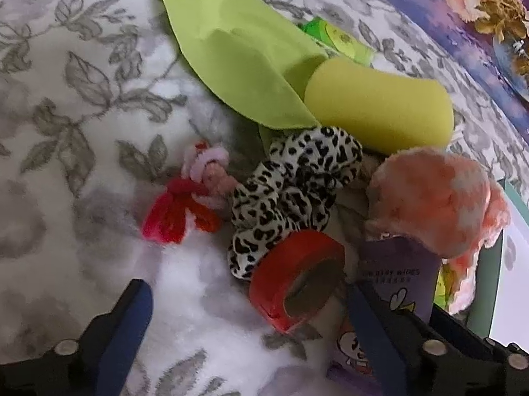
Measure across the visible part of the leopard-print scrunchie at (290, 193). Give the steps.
Actual span ≈ 8.9 cm
Edges: (229, 266), (345, 131)
Span in pixels = sqrt((345 - 229)^2 + (266 - 131)^2) = 178 px
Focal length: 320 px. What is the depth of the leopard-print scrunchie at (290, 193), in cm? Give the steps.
Depth = focal length * actual span / span in pixels = 320 * 8.9 / 178 = 16.0 cm
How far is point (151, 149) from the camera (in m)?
0.177
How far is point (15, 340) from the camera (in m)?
0.117
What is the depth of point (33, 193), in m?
0.145
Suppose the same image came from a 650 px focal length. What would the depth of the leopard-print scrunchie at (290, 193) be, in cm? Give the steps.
Depth = focal length * actual span / span in pixels = 650 * 8.9 / 178 = 32.5 cm
